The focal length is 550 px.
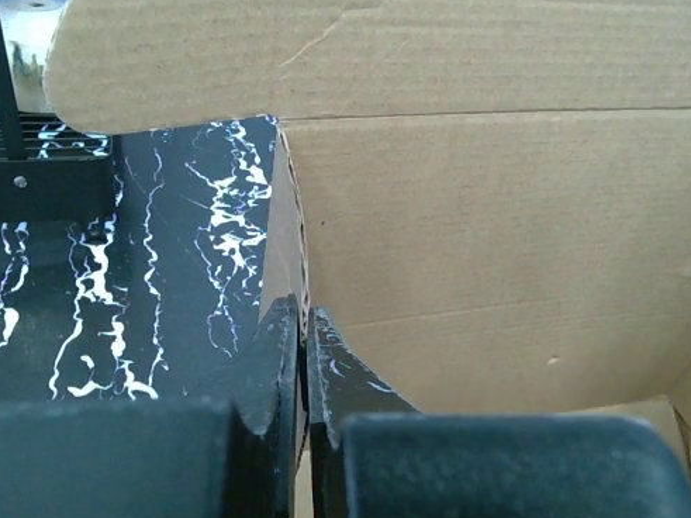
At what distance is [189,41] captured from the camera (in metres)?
0.126

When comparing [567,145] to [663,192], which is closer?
[567,145]

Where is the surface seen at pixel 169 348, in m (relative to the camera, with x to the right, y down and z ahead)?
(-0.113, 0.057, 0.346)

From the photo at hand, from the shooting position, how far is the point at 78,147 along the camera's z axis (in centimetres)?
49.5

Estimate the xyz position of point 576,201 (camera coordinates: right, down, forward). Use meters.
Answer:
(0.088, -0.022, 0.214)

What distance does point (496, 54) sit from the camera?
0.163 m

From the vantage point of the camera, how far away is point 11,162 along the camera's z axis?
0.350 metres

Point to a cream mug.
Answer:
[14, 54]

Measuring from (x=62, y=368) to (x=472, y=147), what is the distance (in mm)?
277

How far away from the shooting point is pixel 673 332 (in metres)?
0.296

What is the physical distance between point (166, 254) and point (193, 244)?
0.022 m

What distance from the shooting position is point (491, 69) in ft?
0.544

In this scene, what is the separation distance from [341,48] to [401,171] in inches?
1.80

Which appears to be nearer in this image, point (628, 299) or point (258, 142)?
point (628, 299)

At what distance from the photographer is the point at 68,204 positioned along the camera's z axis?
382 millimetres

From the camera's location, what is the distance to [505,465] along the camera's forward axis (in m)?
0.033

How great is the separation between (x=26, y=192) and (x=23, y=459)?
1.296 feet

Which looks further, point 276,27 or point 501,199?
point 501,199
